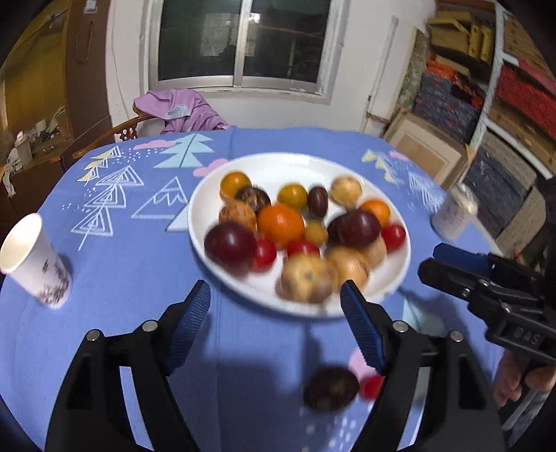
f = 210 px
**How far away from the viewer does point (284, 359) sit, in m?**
Roughly 0.149m.

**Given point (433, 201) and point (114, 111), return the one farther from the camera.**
Point (114, 111).

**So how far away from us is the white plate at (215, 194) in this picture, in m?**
Roughly 0.249m.

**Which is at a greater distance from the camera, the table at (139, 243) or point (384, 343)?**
The table at (139, 243).

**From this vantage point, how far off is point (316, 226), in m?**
Roughly 0.216m.

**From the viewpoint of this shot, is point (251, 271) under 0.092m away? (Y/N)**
N.

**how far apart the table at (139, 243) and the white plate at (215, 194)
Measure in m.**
Roughly 0.109m.

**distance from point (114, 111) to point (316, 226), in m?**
Roughly 1.389m.

